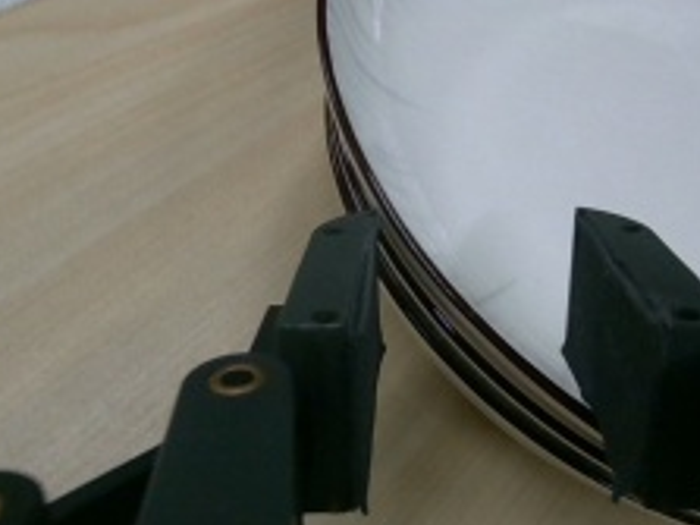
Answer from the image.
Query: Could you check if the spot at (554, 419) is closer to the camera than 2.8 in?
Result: No
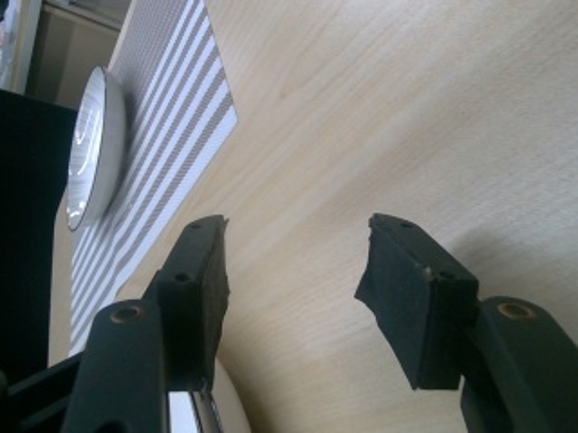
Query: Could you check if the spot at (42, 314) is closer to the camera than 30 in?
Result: No
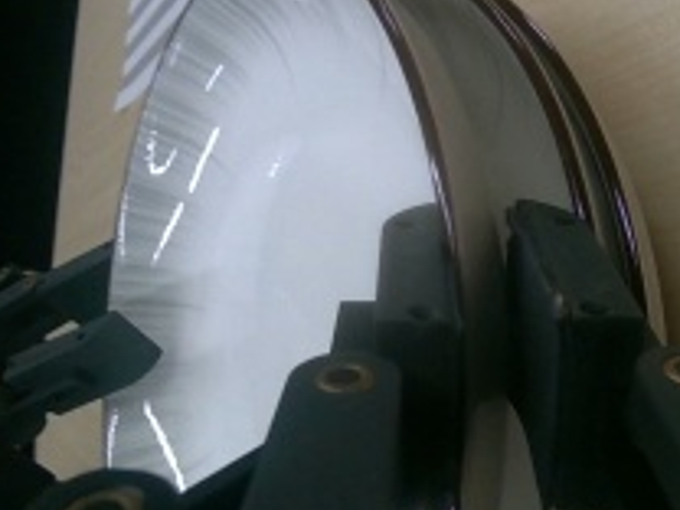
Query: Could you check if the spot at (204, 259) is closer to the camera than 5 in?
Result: No
